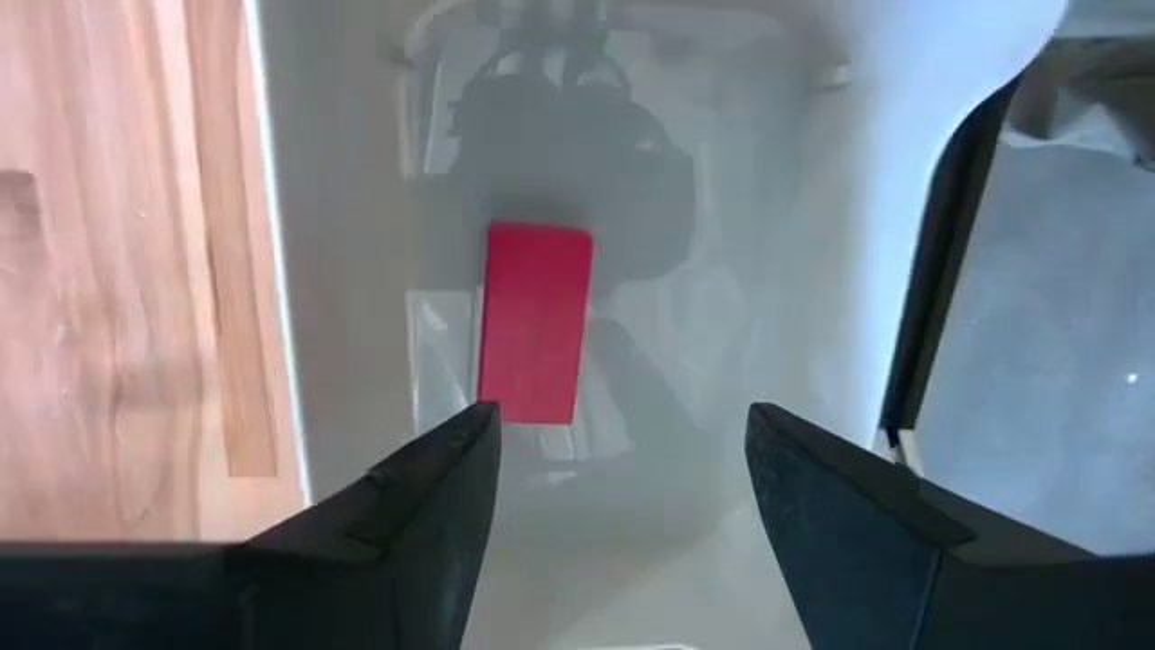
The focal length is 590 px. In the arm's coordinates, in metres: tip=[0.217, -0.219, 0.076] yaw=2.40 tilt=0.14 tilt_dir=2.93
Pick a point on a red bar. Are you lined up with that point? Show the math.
Red bar: pixel (535, 324)
Where the gripper would land: (586, 327)
Offset right in the image ≈ -0.016 m
Offset up in the image ≈ 0.001 m
Image right, in the arm's axes = (cos(yaw), sin(yaw)) = (cos(2.40), sin(2.40)) = (-0.737, 0.675)
Image up, in the arm's axes = (-sin(yaw), cos(yaw)) = (-0.675, -0.737)
Move = offset right × image right + offset up × image up = -0.016 × (-0.737, 0.675) + 0.001 × (-0.675, -0.737) = (0.011, -0.012) m
New position = tip + move = (0.217, -0.219) + (0.011, -0.012) = (0.228, -0.231) m
Distance to move = √(0.011² + (-0.012)²) = 0.016 m
Lined up (within 0.02 m)? 0.016 < 0.02, so yes
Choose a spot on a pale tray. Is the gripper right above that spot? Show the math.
Pale tray: pixel (724, 235)
Where the gripper would land: (586, 327)
Offset right in the image ≈ 0.046 m
Offset up in the image ≈ 0.026 m
Image right, in the arm's axes = (cos(yaw), sin(yaw)) = (cos(2.40), sin(2.40)) = (-0.737, 0.675)
Image up, in the arm's axes = (-sin(yaw), cos(yaw)) = (-0.675, -0.737)
Move = offset right × image right + offset up × image up = 0.046 × (-0.737, 0.675) + 0.026 × (-0.675, -0.737) = (-0.051, 0.012) m
New position = tip + move = (0.217, -0.219) + (-0.051, 0.012) = (0.166, -0.207) m
Distance to move = √((-0.051)² + 0.012²) = 0.052 m
Lined up (within 0.02 m)? 0.052 ≥ 0.02, so no
